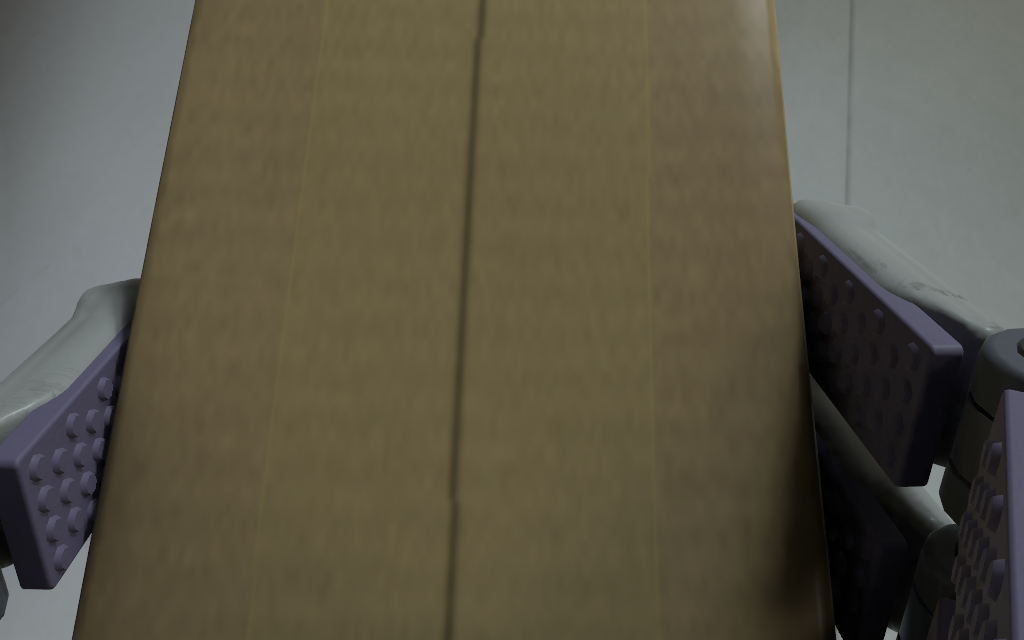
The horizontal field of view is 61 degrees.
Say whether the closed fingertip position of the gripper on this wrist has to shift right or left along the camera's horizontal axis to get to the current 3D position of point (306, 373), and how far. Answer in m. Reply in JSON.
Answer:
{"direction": "left", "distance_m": 0.020}

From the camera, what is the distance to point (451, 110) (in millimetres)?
124

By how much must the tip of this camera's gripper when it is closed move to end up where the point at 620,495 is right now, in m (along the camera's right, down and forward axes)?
(0.019, 0.015, -0.025)

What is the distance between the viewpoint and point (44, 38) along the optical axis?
62.2 cm

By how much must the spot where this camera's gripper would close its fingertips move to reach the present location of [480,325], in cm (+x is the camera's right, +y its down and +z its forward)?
(0.2, -0.6, -1.8)

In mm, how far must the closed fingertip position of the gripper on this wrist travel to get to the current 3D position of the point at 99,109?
573

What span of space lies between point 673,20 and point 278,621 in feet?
0.324

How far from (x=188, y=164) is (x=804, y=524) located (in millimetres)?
94

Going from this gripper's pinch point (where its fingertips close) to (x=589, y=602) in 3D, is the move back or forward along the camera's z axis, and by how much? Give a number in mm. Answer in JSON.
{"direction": "back", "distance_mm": 29}

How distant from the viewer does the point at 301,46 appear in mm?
127

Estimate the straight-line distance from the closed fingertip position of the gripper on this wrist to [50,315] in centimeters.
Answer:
51.6

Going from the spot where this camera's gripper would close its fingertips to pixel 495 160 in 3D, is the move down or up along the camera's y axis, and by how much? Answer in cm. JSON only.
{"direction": "up", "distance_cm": 2.9}

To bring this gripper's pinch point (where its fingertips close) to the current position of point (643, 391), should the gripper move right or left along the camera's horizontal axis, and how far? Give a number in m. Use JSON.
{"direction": "right", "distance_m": 0.022}

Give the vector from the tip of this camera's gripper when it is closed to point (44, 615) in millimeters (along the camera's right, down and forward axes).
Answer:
(-263, 164, 370)

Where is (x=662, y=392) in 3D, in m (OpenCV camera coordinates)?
(0.019, 0.009, 0.110)

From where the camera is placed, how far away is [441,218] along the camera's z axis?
11.8 cm

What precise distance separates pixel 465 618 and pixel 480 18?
85 millimetres

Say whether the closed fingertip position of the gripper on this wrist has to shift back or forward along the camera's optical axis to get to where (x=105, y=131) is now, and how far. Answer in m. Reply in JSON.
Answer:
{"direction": "forward", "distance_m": 0.470}

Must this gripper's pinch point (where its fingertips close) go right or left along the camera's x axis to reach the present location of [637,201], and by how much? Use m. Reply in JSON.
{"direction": "right", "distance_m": 0.023}

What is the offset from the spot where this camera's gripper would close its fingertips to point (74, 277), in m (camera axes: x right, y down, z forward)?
(-0.279, -0.034, 0.436)
